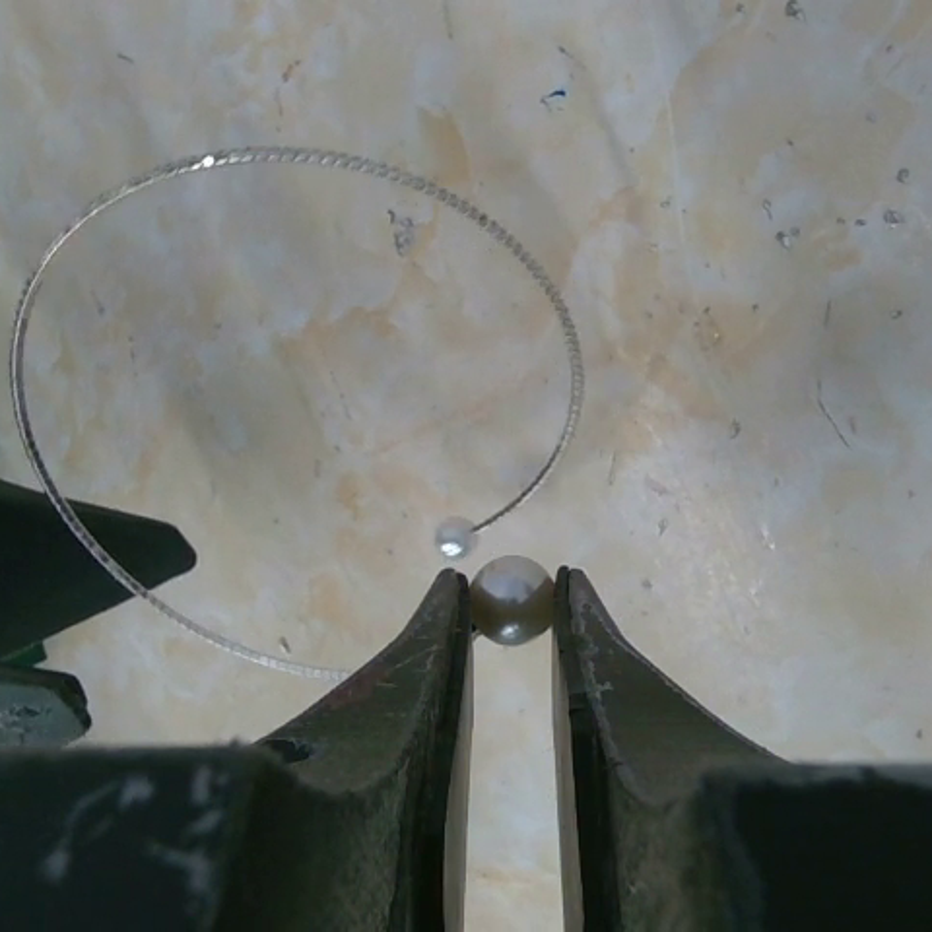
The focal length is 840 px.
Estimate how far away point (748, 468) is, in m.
0.192
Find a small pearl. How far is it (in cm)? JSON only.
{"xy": [451, 536], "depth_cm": 24.9}
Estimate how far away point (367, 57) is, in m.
0.210
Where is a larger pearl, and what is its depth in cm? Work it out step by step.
Location: (511, 606)
Edges: (511, 556), (511, 645)
Apparent span = 645 - 556 = 89 px
Physical span: about 1.5 cm
Distance from the camera = focal length * physical span / apparent span = 840 * 1.5 / 89 = 14.2 cm
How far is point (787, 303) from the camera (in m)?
0.175
